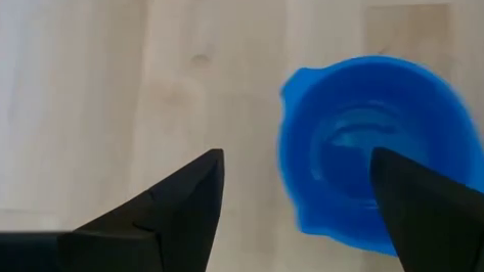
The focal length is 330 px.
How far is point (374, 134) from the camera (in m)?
0.17
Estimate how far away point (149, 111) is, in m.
0.21
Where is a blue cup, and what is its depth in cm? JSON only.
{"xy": [369, 102], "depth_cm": 16.9}
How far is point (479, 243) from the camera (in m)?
0.06
